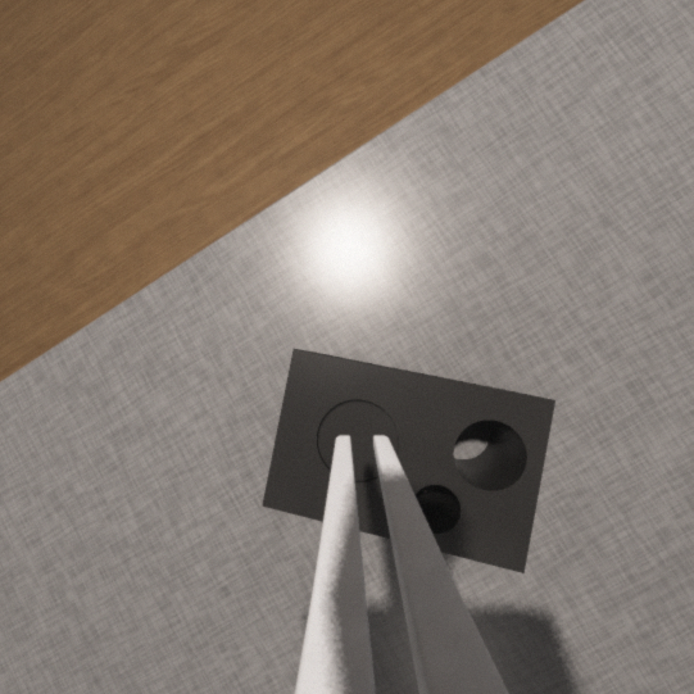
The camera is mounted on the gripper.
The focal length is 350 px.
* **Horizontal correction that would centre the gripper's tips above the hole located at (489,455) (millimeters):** 60
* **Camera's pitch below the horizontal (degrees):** 85
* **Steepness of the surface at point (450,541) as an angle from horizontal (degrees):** 0
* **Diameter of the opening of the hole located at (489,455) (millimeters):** 32
